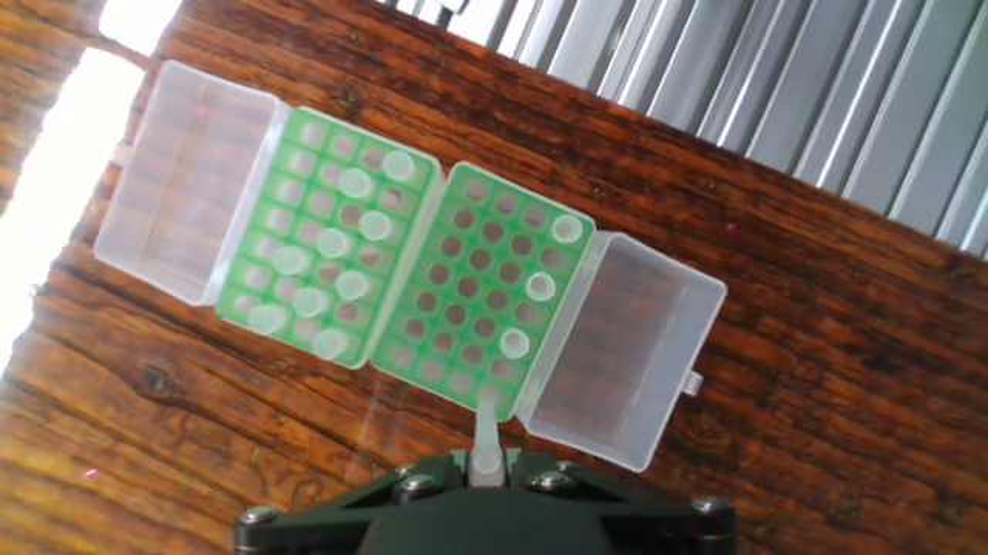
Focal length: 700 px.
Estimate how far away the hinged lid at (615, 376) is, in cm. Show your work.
Physical size: about 14.9 cm
Endpoints: (582, 449), (669, 258)
Size in pixels = sqrt((669 - 582)^2 + (449 - 258)^2) = 210 px
Depth = focal length * physical size / size in pixels = 700 * 14.9 / 210 = 49.7 cm
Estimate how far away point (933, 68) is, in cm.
51.1
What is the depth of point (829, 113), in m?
0.51
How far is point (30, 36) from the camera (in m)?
0.50
